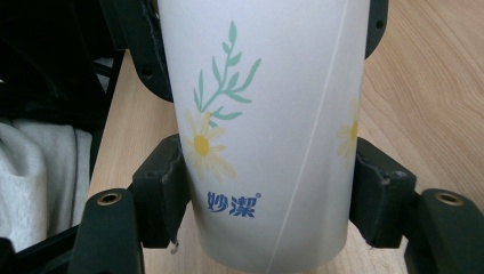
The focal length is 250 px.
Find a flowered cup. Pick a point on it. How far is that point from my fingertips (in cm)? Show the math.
Where the fingertips would meet: pixel (261, 151), depth ~ 11.2 cm
Flowered cup: pixel (266, 56), depth ~ 5.4 cm
Forward = object depth - fingertip depth = 5.4 - 11.2 = -5.8 cm
Right of the fingertips ~ -0.3 cm
Down from the fingertips ~ -2.4 cm
Total distance = sqrt(forward**2 + right**2 + down**2) = sqrt((-5.8)**2 + (-0.3)**2 + (-2.4)**2) = 6.3 cm
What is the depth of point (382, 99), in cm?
19.6
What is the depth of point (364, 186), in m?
0.076
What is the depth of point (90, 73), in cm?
35.5
